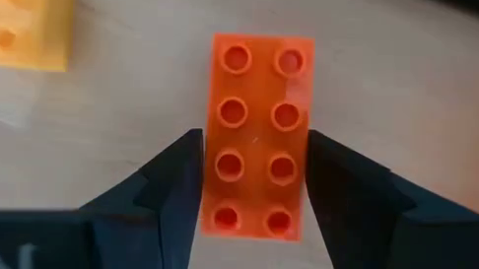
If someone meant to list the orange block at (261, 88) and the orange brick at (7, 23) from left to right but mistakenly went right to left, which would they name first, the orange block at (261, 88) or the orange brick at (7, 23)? the orange block
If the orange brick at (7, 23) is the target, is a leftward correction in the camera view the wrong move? no
